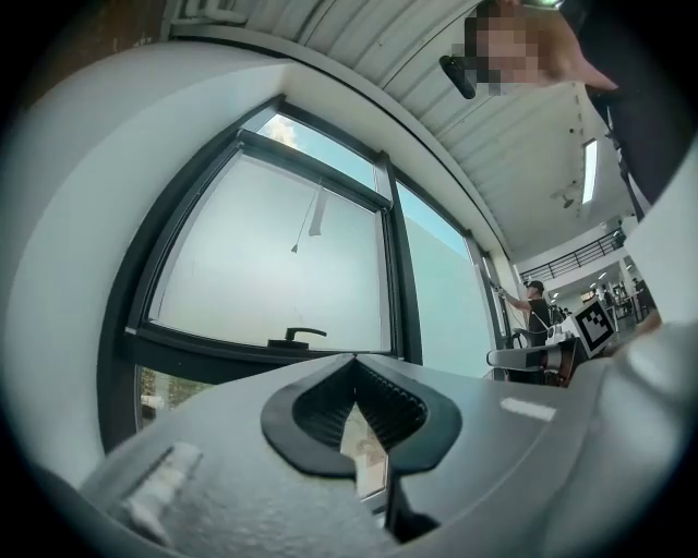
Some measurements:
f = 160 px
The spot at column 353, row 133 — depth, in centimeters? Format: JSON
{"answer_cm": 105.0}
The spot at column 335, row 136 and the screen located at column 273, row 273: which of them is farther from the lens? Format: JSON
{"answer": "spot at column 335, row 136"}
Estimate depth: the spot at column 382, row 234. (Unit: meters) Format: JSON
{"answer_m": 0.814}
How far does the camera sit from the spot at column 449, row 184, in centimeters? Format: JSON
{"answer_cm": 140.5}
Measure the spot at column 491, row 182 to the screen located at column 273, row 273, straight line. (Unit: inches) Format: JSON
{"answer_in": 98.9}
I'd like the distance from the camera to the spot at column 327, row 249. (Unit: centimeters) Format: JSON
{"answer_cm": 64.0}
